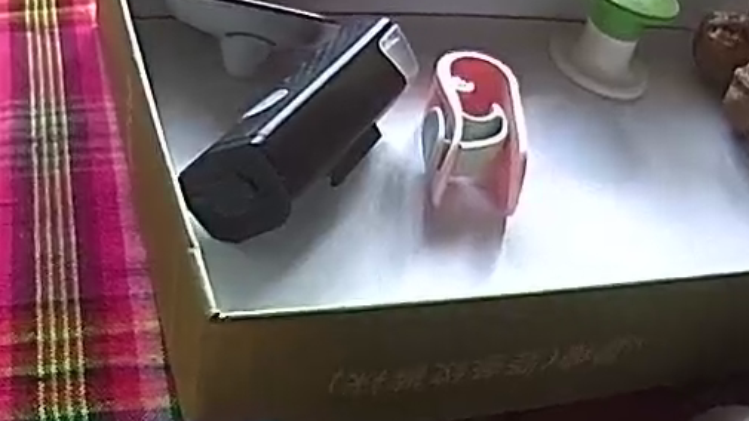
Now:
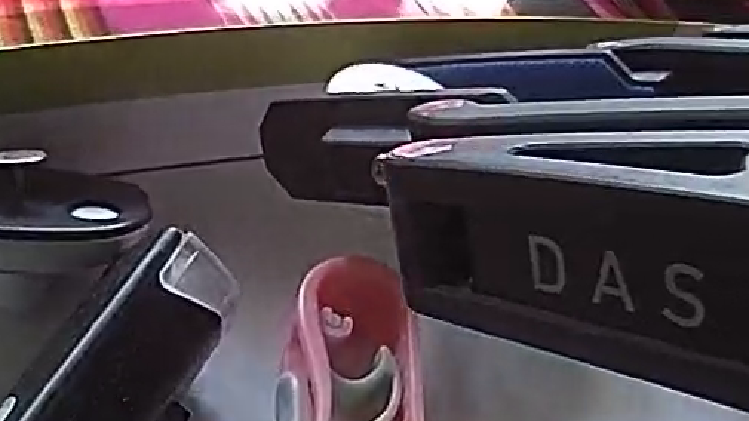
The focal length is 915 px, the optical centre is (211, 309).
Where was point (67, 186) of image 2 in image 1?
out of view
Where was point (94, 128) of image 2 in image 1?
out of view
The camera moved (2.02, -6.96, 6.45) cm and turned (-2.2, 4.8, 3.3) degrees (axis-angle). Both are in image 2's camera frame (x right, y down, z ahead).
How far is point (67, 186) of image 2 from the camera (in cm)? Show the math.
Same point in image 1: out of view, so can't triangulate
Depth by eye: about 16.5 cm
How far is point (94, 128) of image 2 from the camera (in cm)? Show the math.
Same point in image 1: out of view, so can't triangulate
Depth by eye: about 18.0 cm
